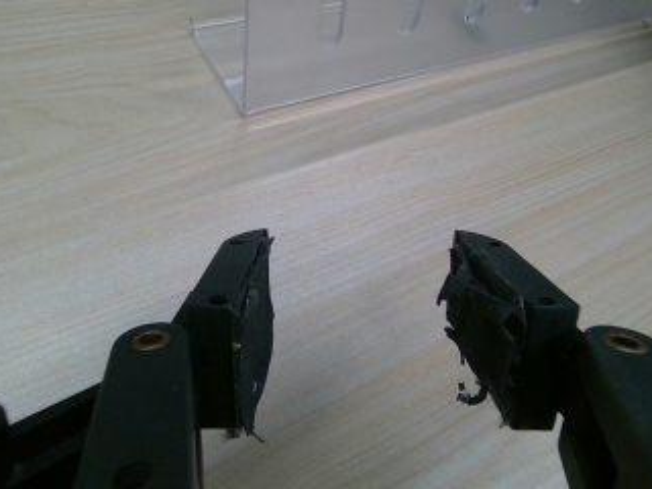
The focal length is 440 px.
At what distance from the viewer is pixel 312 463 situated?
0.122 meters

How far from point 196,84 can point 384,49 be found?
8.4cm

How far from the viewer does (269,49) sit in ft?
0.534

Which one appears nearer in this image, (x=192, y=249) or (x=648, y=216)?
(x=192, y=249)

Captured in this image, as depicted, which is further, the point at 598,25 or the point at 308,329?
the point at 598,25

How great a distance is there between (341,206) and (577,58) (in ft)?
0.639

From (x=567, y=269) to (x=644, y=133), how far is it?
0.382 feet

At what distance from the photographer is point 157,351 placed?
6.6 centimetres

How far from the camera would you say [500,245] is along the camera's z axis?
0.097m

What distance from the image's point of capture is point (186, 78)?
0.195m

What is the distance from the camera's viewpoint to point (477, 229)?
0.177 metres

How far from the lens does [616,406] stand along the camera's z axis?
57mm

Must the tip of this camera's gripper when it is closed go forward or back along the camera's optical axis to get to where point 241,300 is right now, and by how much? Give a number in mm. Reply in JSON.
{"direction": "back", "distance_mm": 38}

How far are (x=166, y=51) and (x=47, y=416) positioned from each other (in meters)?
0.184

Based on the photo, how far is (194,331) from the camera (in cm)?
7.3

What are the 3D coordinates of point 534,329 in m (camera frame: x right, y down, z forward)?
(0.035, 0.014, 0.075)

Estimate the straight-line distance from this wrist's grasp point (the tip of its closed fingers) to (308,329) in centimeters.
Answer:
3.8

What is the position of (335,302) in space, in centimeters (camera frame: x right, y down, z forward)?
(0.3, 2.0, 14.9)

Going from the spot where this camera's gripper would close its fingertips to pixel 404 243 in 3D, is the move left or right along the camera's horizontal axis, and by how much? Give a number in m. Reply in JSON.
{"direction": "right", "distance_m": 0.020}

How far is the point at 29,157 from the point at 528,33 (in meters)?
0.248

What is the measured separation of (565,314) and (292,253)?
98mm

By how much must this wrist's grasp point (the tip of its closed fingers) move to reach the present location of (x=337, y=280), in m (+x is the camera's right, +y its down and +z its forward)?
(-0.005, 0.005, 0.041)

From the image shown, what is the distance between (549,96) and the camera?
0.236 m

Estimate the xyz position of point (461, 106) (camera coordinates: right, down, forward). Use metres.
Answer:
(0.067, -0.068, 0.218)

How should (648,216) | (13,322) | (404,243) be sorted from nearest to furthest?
(13,322), (404,243), (648,216)

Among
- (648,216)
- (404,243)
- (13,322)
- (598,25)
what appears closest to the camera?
(13,322)

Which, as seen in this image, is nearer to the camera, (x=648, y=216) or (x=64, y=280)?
(x=64, y=280)
